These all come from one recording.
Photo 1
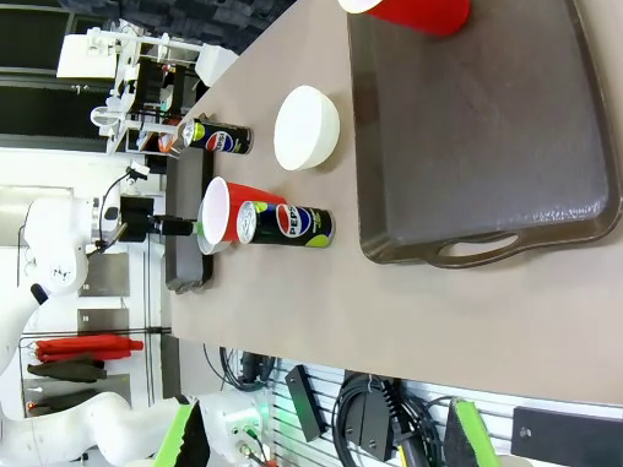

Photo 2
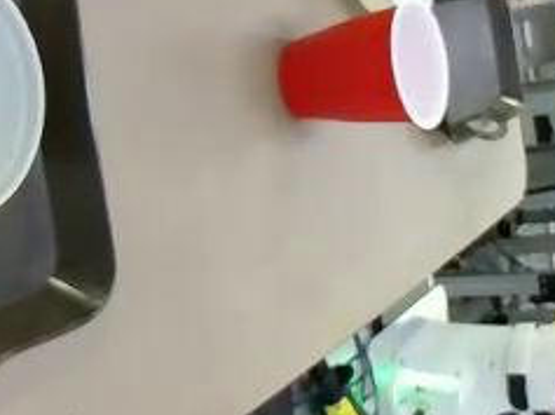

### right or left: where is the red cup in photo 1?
Right.

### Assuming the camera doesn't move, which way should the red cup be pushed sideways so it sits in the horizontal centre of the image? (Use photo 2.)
Left.

